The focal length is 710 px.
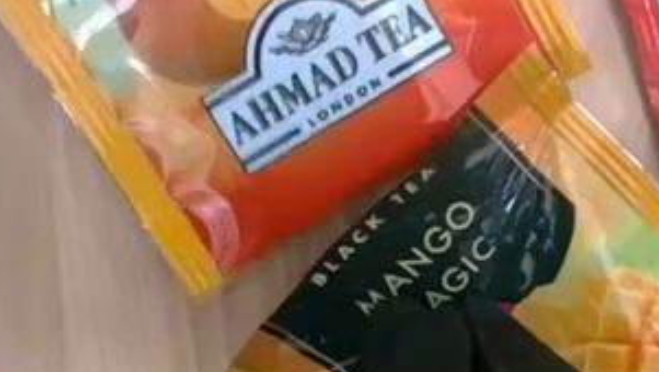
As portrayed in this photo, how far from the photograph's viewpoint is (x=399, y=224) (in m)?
0.093

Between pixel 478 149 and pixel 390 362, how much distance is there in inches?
1.11

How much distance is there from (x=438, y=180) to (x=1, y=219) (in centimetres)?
5.5

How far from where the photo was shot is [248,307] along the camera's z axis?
9.7cm

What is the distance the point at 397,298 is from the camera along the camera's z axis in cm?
9.8

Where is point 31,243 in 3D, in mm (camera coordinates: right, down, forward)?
(-38, 8, 93)

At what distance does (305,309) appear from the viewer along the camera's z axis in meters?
0.095

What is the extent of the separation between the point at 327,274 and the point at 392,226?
0.011m

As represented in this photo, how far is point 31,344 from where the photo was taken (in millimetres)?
95

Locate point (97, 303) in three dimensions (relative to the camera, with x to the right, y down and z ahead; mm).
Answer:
(-30, 15, 96)

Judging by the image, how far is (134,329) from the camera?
0.096 m

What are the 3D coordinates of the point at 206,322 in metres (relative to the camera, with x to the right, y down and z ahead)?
(-0.016, 0.018, 0.096)

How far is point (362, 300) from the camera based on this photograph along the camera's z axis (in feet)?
0.311

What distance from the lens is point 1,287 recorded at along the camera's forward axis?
3.68 inches

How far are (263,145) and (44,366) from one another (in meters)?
0.041

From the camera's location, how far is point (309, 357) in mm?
94
